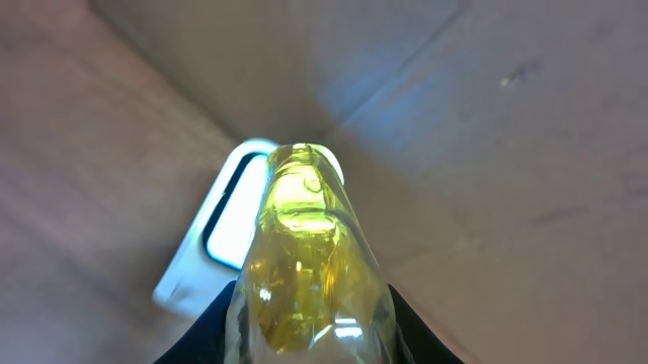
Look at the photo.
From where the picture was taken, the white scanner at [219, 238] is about 21.6 cm away.
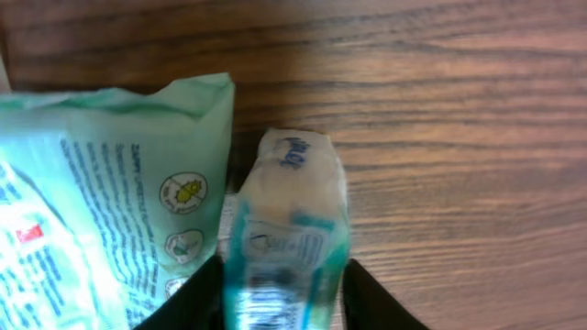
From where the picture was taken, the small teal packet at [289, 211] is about 6.6 cm away.
